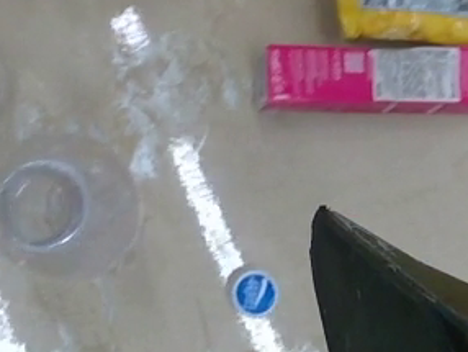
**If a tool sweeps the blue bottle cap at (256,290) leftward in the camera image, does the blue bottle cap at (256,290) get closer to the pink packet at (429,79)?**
No

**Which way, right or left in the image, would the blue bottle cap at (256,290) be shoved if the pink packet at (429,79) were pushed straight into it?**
Left

